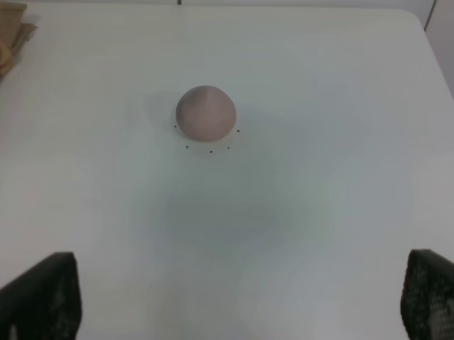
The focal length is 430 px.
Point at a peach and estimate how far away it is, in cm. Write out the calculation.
Location: (206, 112)
Opposite edges: (175, 114), (235, 114)
Size in the image = 235 - 175 = 60 px
Physical size ≈ 6.9 cm
Distance = focal length * physical size / size in the image = 430 * 6.9 / 60 = 49.5 cm
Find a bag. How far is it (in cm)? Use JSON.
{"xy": [10, 35], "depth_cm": 59.5}
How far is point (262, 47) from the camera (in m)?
0.64
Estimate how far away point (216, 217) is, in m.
0.44
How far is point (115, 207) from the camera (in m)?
0.45
